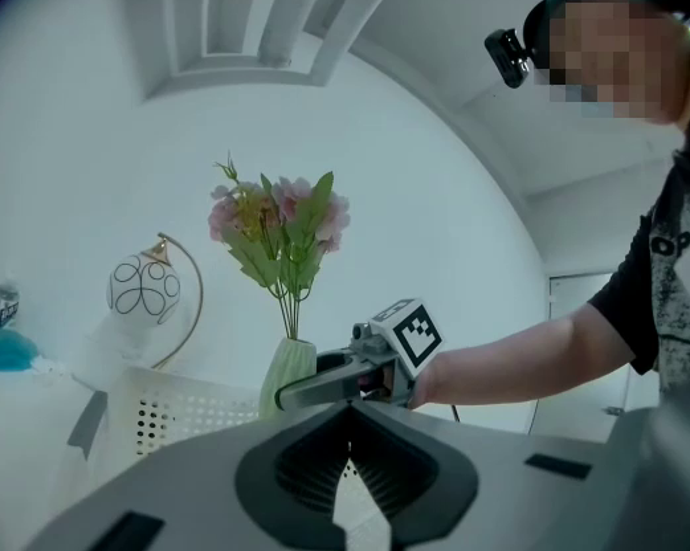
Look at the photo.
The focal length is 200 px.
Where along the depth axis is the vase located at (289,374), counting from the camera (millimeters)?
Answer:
181
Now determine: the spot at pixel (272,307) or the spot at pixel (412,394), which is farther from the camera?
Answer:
spot at pixel (272,307)
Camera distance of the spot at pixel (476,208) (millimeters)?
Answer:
1038
